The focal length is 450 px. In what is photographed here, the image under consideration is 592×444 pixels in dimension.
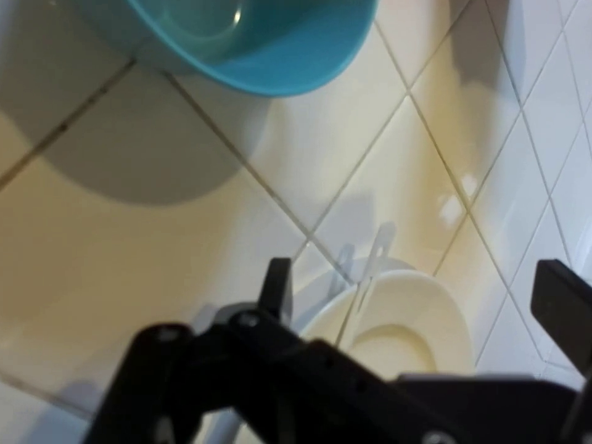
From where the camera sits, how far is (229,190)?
0.198 meters

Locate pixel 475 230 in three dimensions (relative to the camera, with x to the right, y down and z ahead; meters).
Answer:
(0.141, 0.007, 0.348)

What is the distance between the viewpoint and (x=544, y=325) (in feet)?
0.482

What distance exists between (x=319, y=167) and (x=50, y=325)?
0.134m

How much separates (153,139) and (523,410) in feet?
0.487

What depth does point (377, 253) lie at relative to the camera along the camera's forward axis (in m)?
0.270

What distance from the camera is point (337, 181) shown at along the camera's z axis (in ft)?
0.788

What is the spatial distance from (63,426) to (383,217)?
18.5 centimetres

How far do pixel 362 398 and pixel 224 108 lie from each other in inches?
5.63

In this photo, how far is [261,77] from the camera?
0.141 metres

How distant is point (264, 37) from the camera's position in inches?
6.86

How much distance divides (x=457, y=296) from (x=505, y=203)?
0.099 meters

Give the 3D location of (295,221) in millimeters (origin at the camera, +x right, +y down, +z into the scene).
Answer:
(0, 0, 225)

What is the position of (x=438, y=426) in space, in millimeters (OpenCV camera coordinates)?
(23, 33, 70)

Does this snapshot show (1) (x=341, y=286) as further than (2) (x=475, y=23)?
No

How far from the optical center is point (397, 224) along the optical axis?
28.0 centimetres

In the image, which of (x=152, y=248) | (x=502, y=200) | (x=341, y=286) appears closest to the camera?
(x=152, y=248)

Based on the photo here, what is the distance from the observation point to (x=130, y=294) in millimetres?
175

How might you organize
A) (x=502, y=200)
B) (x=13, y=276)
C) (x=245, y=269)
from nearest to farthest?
1. (x=13, y=276)
2. (x=245, y=269)
3. (x=502, y=200)

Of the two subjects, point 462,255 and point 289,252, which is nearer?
point 289,252

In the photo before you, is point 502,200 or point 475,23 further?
point 502,200

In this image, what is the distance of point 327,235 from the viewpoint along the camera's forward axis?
240mm

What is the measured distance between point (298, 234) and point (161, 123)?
0.278 feet
